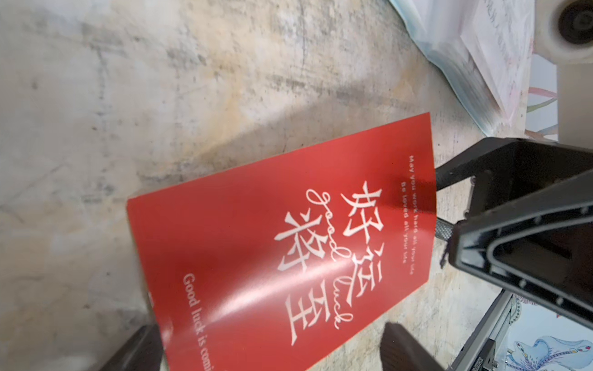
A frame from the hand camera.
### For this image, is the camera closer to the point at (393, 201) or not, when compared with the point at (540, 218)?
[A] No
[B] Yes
[A]

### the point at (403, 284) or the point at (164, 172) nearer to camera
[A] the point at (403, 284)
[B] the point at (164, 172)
[B]

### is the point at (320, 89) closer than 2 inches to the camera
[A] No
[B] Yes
[A]

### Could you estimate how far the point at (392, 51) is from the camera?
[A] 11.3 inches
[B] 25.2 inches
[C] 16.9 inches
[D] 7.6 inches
[D]

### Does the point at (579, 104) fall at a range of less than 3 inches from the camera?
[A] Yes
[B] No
[B]

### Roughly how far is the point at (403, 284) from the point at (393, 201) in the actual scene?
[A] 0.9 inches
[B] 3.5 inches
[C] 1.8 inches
[C]

